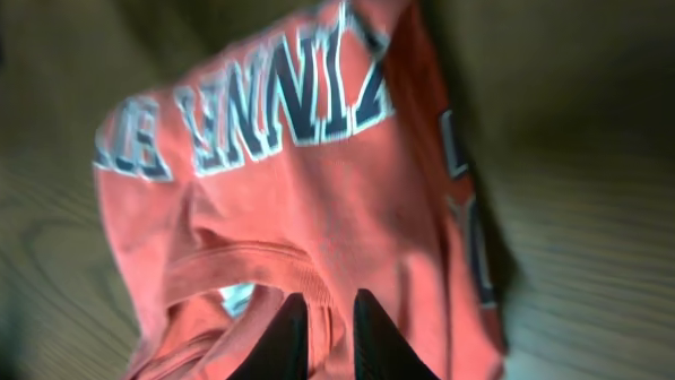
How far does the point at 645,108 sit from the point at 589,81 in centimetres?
2.1

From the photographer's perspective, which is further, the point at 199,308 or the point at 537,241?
the point at 199,308

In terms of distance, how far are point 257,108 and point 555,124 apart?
12.1 cm

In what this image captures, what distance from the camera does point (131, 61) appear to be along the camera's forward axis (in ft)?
0.833

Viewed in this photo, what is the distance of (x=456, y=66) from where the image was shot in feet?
0.537

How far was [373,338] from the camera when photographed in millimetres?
69

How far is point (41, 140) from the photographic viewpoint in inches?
12.15

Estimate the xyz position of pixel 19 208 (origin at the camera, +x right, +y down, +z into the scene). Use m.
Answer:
(-0.295, 0.017, 0.330)

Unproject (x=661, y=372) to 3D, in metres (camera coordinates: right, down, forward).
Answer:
(0.121, 0.068, 0.140)

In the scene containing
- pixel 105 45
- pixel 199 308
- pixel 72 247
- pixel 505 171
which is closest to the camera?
pixel 505 171

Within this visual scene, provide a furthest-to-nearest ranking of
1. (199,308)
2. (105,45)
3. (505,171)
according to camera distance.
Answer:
(105,45) > (199,308) > (505,171)

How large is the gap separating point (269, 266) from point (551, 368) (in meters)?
0.127

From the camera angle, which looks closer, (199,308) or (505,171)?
(505,171)

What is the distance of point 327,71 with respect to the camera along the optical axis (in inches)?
5.48

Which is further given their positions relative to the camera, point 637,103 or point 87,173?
point 87,173

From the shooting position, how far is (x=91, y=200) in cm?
28.2

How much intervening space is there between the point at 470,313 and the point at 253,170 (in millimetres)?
105

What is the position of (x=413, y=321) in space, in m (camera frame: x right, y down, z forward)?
(0.030, 0.052, 0.145)

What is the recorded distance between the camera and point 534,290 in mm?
156

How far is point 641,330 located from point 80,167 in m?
0.359

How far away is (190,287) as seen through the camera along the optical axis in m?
0.173

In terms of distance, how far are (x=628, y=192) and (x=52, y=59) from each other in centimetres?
39.6

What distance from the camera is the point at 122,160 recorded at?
19.7 centimetres
